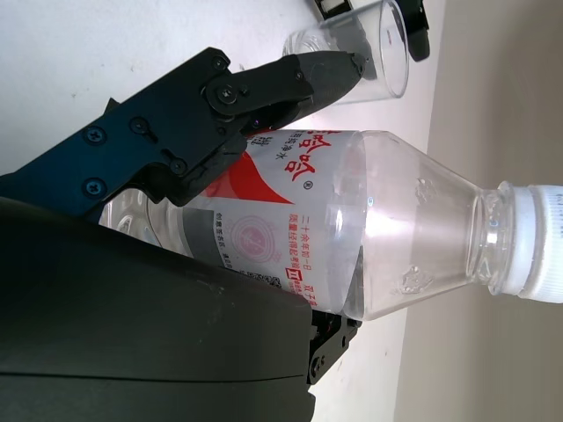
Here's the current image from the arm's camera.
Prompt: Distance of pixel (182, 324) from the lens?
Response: 0.062 m

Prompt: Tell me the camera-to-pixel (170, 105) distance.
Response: 0.075 m

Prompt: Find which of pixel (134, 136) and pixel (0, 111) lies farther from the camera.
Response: pixel (0, 111)

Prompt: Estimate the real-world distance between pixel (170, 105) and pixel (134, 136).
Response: 0.011 m

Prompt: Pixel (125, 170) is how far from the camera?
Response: 0.069 m

